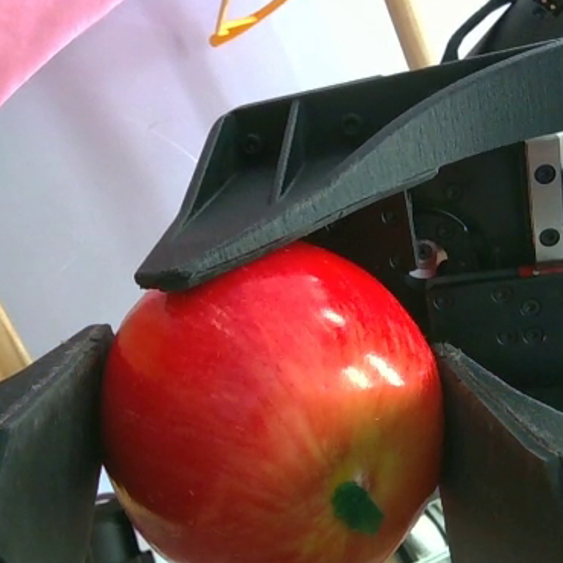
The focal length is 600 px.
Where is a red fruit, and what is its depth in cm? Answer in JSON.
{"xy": [271, 408], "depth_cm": 10.2}
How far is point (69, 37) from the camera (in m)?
0.36
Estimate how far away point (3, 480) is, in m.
0.08
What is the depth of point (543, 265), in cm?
18.4
